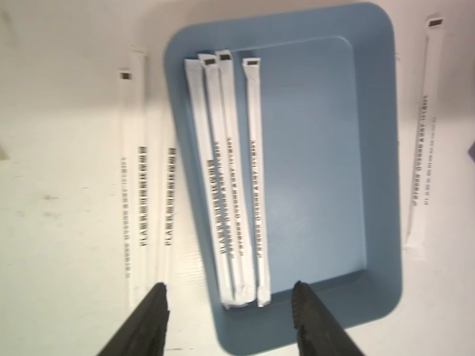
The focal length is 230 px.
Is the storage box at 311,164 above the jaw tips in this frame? Yes.
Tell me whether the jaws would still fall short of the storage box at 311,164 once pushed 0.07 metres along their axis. Yes
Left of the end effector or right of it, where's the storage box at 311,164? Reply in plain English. In the photo, the storage box at 311,164 is found to the right of the gripper.
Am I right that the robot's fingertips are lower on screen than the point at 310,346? No.
